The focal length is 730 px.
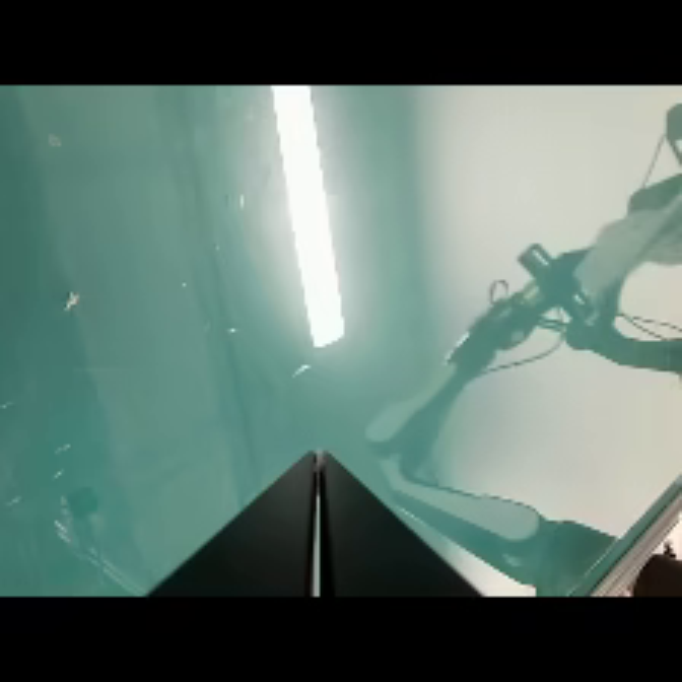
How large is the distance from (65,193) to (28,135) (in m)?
0.026

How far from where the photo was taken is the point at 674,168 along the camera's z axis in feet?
2.153

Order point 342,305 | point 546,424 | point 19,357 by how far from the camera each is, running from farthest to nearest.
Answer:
point 546,424, point 342,305, point 19,357

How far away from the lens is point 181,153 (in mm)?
329

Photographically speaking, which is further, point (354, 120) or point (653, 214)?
point (653, 214)

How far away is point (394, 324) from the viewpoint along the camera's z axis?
447 millimetres

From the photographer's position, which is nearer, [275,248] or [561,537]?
[275,248]

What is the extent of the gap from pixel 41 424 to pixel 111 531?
0.065 metres

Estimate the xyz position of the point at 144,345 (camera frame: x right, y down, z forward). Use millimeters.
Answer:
(-79, -3, 335)

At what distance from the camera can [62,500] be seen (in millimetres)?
322

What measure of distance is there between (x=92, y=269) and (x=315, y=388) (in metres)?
0.148

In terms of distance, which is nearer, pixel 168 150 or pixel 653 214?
pixel 168 150

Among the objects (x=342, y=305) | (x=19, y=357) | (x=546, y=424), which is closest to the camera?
(x=19, y=357)

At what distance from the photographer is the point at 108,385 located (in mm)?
326

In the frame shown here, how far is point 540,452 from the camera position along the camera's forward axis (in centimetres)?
59.5

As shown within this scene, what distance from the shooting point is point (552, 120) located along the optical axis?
51.7cm

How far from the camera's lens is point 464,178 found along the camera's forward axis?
0.466m

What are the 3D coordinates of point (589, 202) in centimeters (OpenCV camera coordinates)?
(21.3, -11.8, 57.3)

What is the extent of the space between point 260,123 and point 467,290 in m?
0.200

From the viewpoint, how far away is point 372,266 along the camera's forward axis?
1.395 feet

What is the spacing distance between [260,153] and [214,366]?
0.107 m

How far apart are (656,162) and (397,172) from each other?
0.328 m

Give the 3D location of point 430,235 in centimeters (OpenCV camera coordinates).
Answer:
(7.0, -7.3, 45.5)
